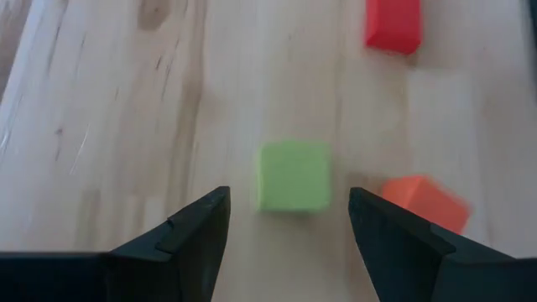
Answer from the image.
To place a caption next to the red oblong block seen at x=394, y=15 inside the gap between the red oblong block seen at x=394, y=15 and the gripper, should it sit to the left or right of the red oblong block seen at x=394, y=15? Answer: left
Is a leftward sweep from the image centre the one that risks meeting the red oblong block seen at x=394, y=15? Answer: no
